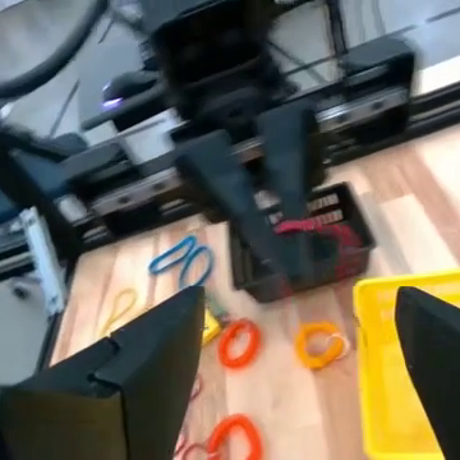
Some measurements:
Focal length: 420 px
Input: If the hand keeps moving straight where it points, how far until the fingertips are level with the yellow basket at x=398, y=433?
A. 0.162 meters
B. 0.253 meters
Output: A
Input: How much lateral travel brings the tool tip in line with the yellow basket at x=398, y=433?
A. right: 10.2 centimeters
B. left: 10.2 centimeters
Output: A
